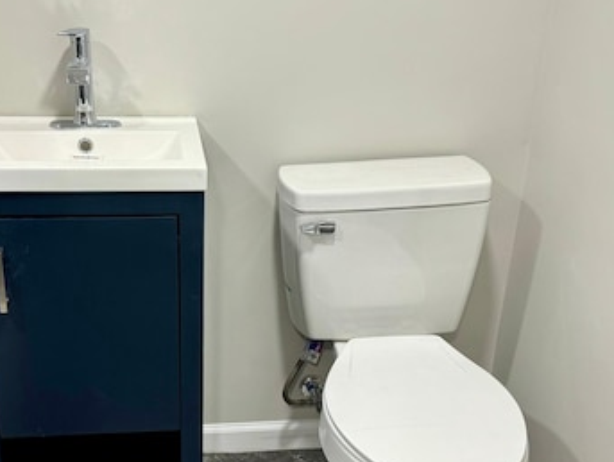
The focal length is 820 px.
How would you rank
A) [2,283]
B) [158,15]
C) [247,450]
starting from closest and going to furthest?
[2,283] → [158,15] → [247,450]

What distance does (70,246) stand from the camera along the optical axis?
145cm

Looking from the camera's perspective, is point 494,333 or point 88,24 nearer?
point 88,24

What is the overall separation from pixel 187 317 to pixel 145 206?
239 mm

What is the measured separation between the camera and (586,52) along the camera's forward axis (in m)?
1.73

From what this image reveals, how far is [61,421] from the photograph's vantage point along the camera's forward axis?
5.22ft

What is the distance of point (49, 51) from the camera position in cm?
170

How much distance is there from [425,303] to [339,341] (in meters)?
0.20

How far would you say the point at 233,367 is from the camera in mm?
2044

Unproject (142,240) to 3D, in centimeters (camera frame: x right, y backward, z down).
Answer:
(-30, -147, 2)

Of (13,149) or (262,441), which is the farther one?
(262,441)

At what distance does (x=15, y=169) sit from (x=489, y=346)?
51.9 inches

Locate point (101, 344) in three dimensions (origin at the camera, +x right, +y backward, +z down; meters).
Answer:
(-0.40, -1.54, 0.22)

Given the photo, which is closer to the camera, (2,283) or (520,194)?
(2,283)

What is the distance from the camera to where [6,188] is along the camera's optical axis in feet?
4.54

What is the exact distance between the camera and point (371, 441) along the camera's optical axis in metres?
1.47

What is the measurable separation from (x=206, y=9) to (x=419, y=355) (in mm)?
844

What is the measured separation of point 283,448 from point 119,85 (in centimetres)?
103

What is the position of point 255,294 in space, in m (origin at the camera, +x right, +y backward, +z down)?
(-0.13, -1.98, 0.15)

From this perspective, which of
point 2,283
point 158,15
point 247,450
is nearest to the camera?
point 2,283

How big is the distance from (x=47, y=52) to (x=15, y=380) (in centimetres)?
69

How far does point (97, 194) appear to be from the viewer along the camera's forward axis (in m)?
1.42

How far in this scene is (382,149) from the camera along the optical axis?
1.91 m
